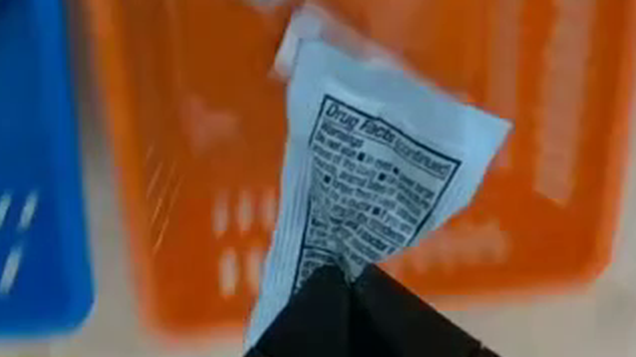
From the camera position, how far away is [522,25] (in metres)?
0.17

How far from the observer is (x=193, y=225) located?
0.17 metres

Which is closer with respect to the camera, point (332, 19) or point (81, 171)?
point (81, 171)

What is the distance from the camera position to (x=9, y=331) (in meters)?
0.14

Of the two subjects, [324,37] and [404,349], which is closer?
[404,349]

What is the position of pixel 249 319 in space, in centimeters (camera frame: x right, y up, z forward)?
(-1.5, -3.1, 14.4)

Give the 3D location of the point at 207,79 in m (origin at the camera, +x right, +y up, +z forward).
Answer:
(-0.030, 0.027, 0.177)

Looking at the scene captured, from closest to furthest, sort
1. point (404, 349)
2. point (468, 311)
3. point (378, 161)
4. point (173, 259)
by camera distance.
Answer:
point (404, 349) → point (378, 161) → point (173, 259) → point (468, 311)

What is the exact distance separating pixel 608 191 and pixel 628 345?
0.12m

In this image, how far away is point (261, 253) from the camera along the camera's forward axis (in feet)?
0.56

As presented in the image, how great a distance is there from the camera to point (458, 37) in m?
0.19

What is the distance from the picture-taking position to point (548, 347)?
24.2 cm

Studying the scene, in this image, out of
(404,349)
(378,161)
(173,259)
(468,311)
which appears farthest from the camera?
(468,311)

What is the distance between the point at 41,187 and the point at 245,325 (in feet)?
0.24

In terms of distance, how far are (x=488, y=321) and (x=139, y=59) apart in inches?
6.14

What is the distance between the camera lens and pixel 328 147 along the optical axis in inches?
4.33

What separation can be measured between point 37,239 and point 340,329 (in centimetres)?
10.7

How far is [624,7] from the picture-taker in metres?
0.14

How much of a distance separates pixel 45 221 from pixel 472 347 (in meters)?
0.12

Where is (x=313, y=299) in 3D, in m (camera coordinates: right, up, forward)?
(-0.001, -0.016, 0.088)

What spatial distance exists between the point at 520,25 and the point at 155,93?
95mm

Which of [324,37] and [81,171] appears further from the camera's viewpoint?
[324,37]

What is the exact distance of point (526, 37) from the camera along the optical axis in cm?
17.1
